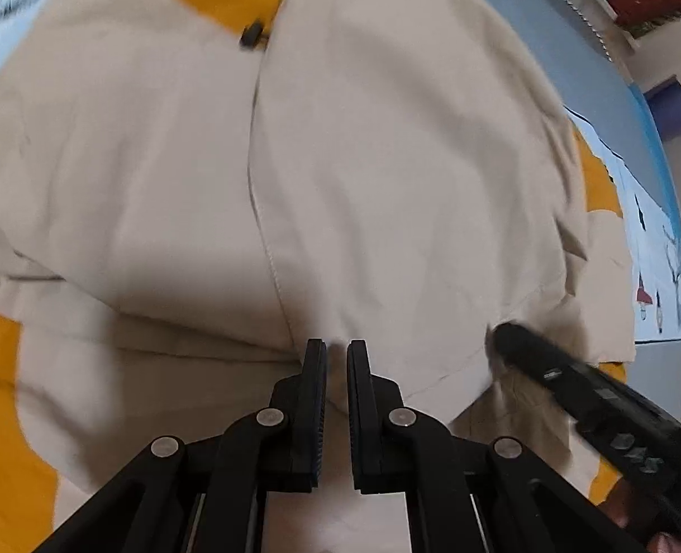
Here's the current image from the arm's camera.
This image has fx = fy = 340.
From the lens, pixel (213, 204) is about 14 centimeters away.
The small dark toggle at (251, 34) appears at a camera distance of 15 centimeters.
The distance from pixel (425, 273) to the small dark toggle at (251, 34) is 16 centimeters.
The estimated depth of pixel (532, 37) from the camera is 39 centimeters.
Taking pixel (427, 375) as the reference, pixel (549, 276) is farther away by 3 centimeters.
